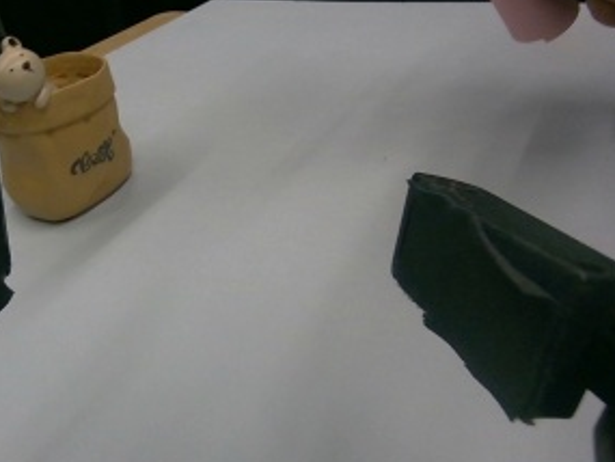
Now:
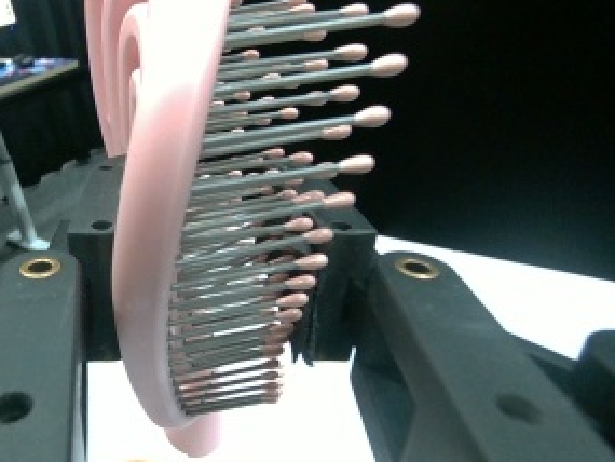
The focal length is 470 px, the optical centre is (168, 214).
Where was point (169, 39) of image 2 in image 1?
out of view
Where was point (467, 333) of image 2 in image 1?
on the gripper
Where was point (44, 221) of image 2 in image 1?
hidden
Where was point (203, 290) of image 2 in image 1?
out of view
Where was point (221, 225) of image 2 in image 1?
out of view
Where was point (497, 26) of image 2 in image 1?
out of view
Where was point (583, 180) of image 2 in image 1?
out of view
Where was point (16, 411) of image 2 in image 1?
on the gripper
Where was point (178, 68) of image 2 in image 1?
out of view
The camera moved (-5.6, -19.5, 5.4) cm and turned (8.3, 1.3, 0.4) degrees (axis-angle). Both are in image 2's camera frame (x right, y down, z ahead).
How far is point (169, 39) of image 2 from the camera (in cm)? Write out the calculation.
In image 1: out of view, so can't triangulate
Depth ≈ 5.9 cm
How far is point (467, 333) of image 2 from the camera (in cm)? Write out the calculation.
In image 1: it moves with the camera, so can't triangulate
Depth ≈ 6.2 cm
